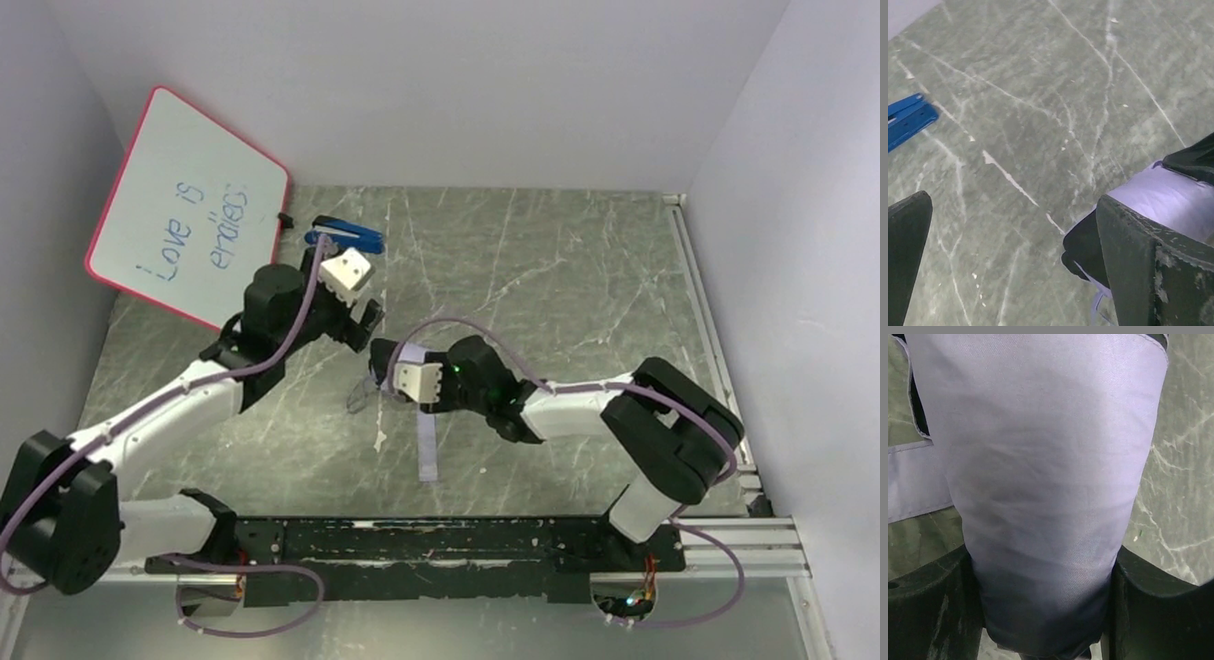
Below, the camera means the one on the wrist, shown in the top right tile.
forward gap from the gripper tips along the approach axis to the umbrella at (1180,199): 4.5 cm.
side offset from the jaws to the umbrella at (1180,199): Right: 12.9 cm.
